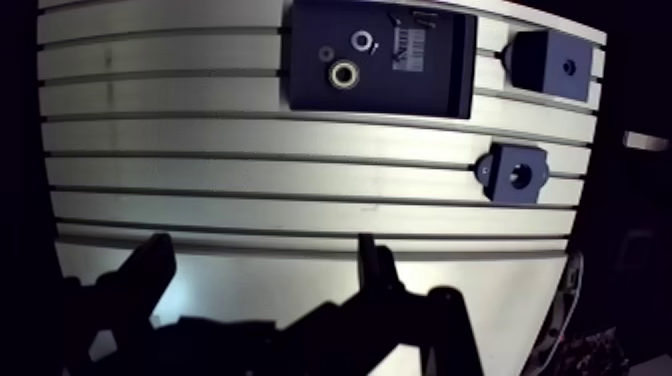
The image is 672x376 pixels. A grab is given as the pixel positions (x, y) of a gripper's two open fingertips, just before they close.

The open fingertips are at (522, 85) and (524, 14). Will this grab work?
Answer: No

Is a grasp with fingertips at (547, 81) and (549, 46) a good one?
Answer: No

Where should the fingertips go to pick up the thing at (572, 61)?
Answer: [[544, 99], [551, 28]]

